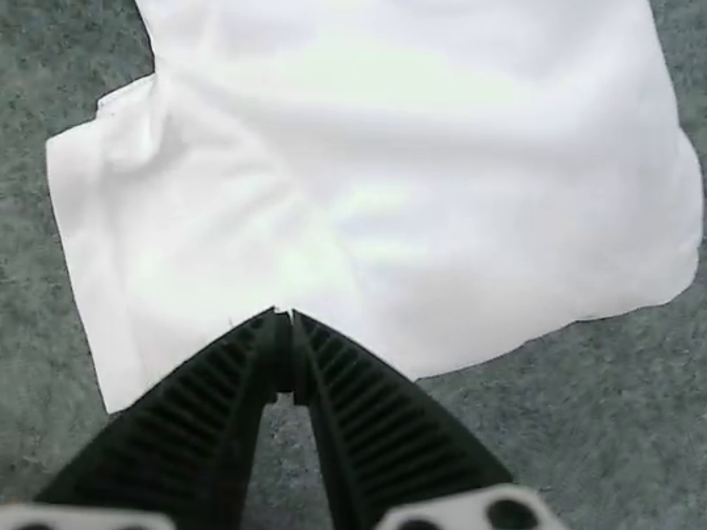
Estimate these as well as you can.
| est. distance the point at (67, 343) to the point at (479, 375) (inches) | 6.1 |
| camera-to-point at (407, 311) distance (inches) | 9.1 |
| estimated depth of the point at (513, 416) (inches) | 9.9 |
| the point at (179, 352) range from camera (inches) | 8.7 |
